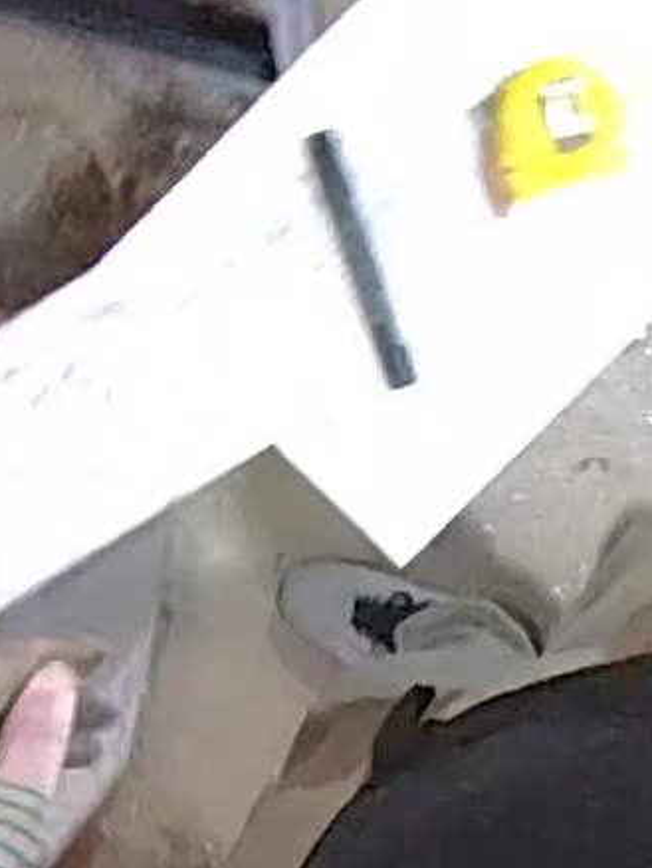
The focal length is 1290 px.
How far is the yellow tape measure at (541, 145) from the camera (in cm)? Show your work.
Edges: (479, 156), (624, 104)
Real size parallel to the image plane ≈ 7.1 cm
Size in the image = √((624 - 479)² + (156 - 104)²) = 154 px
Depth = focal length × real size / size in the image = 1290 × 7.1 / 154 = 59.5 cm
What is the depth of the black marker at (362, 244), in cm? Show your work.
Edges: (315, 132), (404, 389)
Real size parallel to the image plane ≈ 12.9 cm
Size in the image = √((404 - 315)² + (389 - 132)²) = 272 px
Depth = focal length × real size / size in the image = 1290 × 12.9 / 272 = 61.2 cm
